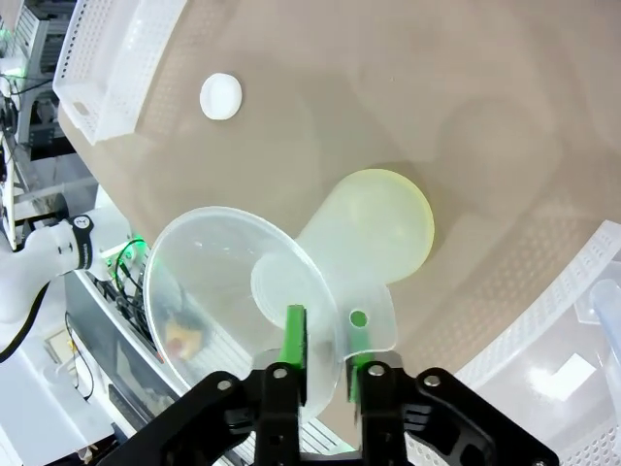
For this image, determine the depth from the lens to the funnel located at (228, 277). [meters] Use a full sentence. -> The funnel located at (228, 277) sits 0.169 meters from the camera.
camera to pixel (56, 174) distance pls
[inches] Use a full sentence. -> Looking through the camera, pixel (56, 174) is about 94.8 inches away.
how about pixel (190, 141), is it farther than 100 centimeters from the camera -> No.
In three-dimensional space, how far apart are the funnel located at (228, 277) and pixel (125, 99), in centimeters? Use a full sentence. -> A string stretched from the funnel located at (228, 277) to pixel (125, 99) would measure 38.2 centimeters.
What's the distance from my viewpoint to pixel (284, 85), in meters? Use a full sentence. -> The estimated depth of pixel (284, 85) from the camera is 0.334 meters.
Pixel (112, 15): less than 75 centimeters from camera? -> Yes.
